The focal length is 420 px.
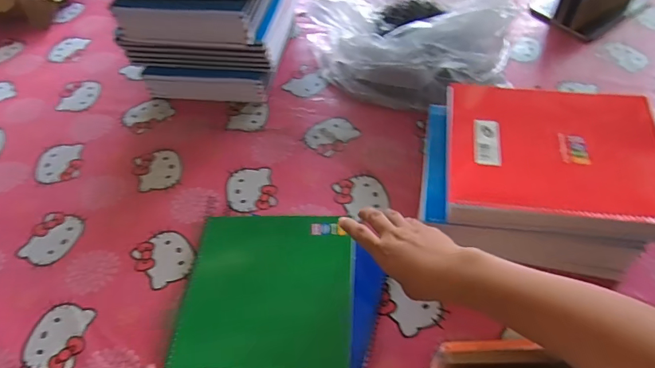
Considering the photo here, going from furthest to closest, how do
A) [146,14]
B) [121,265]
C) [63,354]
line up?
[146,14] → [121,265] → [63,354]

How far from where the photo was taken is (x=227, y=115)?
2.388 feet

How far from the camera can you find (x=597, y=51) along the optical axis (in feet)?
2.417

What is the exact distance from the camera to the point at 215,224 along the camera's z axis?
0.557 metres

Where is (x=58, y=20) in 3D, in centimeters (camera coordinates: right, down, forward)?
(-57.6, -35.2, 94.0)

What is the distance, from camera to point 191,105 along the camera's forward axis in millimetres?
750

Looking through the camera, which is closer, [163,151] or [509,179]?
[509,179]

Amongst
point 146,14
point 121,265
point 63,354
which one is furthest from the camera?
point 146,14

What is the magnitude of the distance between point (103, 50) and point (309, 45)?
415mm

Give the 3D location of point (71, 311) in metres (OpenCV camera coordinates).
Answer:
(-0.319, 0.160, 0.545)

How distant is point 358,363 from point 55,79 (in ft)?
2.503

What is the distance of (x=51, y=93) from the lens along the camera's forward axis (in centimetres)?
79.9

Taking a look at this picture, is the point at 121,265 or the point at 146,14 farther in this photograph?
the point at 146,14

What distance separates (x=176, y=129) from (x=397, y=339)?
49.1cm

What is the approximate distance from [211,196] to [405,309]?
31.8 centimetres

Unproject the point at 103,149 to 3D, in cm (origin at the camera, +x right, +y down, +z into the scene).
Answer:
(-36.4, -5.7, 71.0)

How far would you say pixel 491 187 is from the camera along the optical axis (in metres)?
0.559

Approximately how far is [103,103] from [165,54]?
0.174 meters

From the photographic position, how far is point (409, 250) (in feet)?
1.343

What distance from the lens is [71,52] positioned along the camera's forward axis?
878 mm

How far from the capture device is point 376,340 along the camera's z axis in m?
0.483

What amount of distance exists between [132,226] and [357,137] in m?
0.356

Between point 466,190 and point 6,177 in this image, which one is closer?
point 466,190
